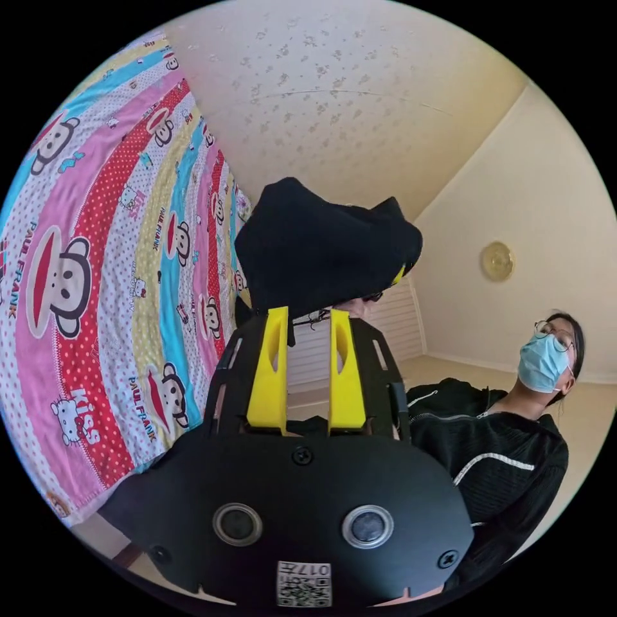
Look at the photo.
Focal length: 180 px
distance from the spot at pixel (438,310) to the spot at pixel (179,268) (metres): 3.42
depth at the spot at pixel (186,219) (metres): 0.67
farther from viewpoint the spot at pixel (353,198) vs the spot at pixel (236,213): spot at pixel (353,198)
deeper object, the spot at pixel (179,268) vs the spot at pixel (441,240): spot at pixel (441,240)
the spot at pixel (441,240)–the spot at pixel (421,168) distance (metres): 1.15
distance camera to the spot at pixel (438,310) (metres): 2.67
